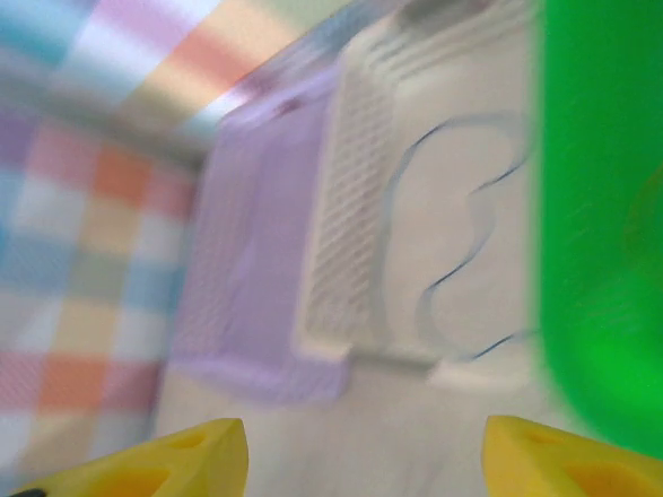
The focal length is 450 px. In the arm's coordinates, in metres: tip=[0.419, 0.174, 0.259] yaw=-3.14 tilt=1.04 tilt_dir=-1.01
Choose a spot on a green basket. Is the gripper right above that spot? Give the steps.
Green basket: pixel (630, 288)
Where the gripper would land: (640, 438)
Gap right in the image: about 0.018 m, after correcting for the viewing angle (in raw pixels, the point is left of the landing spot)
Gap up in the image: about 0.082 m
Image right, in the arm's axes = (cos(yaw), sin(yaw)) = (cos(-3.14), sin(-3.14)) = (-1.000, -0.002)
Image up, in the arm's axes = (-sin(yaw), cos(yaw)) = (0.002, -1.000)
Move = gap right * image right + gap up * image up = 0.018 * (-1.000, -0.002) + 0.082 * (0.002, -1.000) = (-0.018, -0.082) m
Goal = tip + move = (0.419, 0.174) + (-0.018, -0.082) = (0.401, 0.092) m
Length of the move = sqrt((-0.018)^2 + (-0.082)^2) = 0.084 m
Lined up (within 0.02 m)? 0.084 >= 0.02, so no
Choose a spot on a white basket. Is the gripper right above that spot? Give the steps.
White basket: pixel (387, 236)
Where the gripper would land: (640, 438)
Gap right in the image: about -0.181 m
Gap up in the image: about 0.189 m
Image right, in the arm's axes = (cos(yaw), sin(yaw)) = (cos(-3.14), sin(-3.14)) = (-1.000, -0.002)
Image up, in the arm's axes = (-sin(yaw), cos(yaw)) = (0.002, -1.000)
Move = gap right * image right + gap up * image up = -0.181 * (-1.000, -0.002) + 0.189 * (0.002, -1.000) = (0.181, -0.189) m
Goal = tip + move = (0.419, 0.174) + (0.181, -0.189) = (0.600, -0.015) m
Length of the move = sqrt(0.181^2 + (-0.189)^2) = 0.262 m
Lined up (within 0.02 m)? 0.262 >= 0.02, so no
